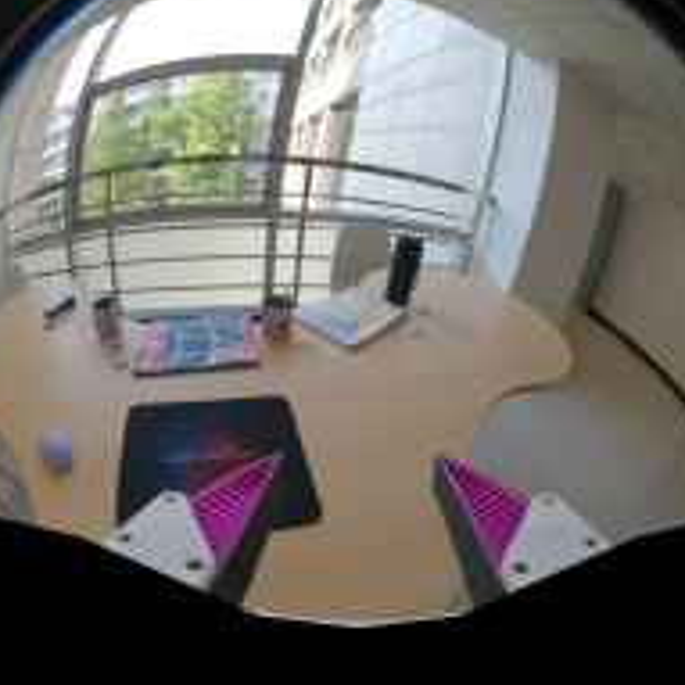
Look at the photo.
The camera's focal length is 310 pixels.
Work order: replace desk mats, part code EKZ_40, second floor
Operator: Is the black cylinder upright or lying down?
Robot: The black cylinder is standing upright.
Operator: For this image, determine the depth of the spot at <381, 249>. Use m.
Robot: 1.69 meters.
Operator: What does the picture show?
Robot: A two-fingered gripper is held over a wooden table with a dark mat, cups, magazines or books and a black cylinder, beside a railing and large windows.
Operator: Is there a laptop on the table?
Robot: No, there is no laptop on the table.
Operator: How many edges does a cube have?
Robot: A cube has twelve edges.
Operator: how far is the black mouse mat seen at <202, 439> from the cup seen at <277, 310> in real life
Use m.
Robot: 0.32 meters.
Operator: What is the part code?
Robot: The part code is EKZ_40.
